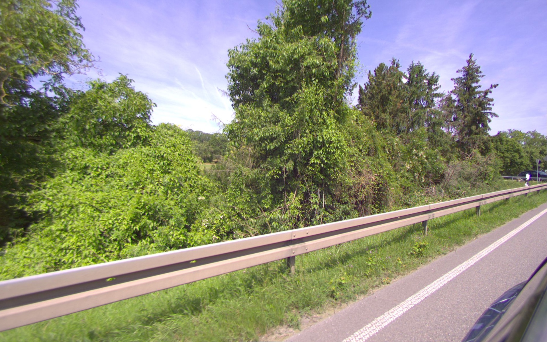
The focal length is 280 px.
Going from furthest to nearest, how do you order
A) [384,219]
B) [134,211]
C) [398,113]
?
[398,113] > [384,219] > [134,211]

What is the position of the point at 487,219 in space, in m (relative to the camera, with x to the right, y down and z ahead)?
(6.21, 1.43, 8.09)

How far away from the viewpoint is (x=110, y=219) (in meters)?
6.07

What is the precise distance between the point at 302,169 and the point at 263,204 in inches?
73.2

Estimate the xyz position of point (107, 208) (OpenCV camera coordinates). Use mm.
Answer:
(-3623, 881, 6302)

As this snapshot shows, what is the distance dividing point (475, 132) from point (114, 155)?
98.9ft

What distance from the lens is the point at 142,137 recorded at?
25.1 feet

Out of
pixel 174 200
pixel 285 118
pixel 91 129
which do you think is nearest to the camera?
pixel 174 200

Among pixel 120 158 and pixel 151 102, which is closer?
pixel 120 158

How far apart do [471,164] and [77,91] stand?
28308 millimetres

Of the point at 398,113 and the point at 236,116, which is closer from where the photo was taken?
the point at 236,116

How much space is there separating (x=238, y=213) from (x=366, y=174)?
5.17 m

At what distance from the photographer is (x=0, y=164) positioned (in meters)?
8.03

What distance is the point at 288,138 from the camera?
7.79 meters

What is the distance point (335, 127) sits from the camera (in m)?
8.64

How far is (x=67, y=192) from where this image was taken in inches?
235

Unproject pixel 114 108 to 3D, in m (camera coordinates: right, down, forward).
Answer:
(-4.05, -1.48, 7.37)

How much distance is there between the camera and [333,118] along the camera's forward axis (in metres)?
8.03

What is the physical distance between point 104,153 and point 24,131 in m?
2.17

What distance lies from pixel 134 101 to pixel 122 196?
7.92ft

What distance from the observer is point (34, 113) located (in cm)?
743

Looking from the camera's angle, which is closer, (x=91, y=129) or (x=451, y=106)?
(x=91, y=129)

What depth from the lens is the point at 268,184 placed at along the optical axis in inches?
314
